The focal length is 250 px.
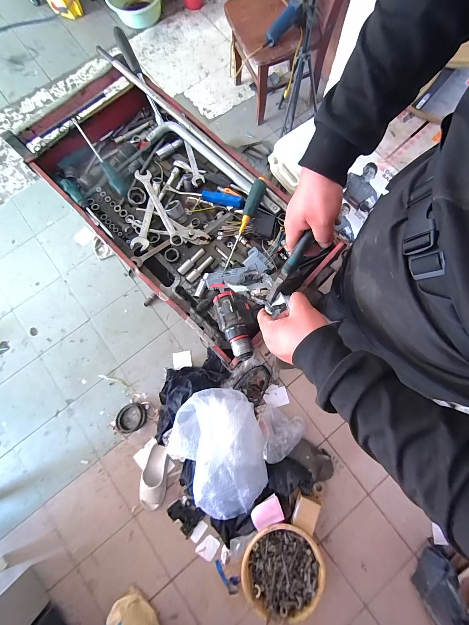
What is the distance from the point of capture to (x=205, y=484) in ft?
3.529

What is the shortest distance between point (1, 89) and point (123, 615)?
2826mm

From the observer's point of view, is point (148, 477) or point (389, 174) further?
point (148, 477)

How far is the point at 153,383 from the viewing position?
53.14 inches

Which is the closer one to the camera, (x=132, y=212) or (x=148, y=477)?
(x=132, y=212)

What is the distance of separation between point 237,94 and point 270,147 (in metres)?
0.438

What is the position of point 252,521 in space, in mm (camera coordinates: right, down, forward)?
(86, 868, 1185)

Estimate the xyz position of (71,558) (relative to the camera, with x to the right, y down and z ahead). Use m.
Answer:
(-0.704, 1.056, 1.313)

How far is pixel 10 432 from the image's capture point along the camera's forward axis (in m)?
1.396

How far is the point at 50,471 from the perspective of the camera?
136.4 cm

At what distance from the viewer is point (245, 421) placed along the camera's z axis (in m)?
1.194

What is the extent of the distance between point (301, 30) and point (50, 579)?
2.766m

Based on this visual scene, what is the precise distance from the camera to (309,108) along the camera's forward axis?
57.88 inches

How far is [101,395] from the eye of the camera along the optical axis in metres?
1.372

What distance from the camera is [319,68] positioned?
4.115 feet

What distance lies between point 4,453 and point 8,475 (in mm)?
101

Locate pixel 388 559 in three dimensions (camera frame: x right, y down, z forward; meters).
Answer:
(0.684, 1.061, 1.195)

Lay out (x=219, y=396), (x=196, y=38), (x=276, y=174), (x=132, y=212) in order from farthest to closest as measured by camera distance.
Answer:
(x=196, y=38) → (x=276, y=174) → (x=219, y=396) → (x=132, y=212)

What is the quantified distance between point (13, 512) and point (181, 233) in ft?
5.199

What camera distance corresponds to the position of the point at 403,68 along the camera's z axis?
9.58 inches

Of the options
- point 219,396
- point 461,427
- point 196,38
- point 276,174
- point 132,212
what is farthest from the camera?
point 196,38

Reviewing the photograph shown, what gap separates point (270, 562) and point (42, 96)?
2.806 meters

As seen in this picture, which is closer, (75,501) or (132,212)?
(132,212)
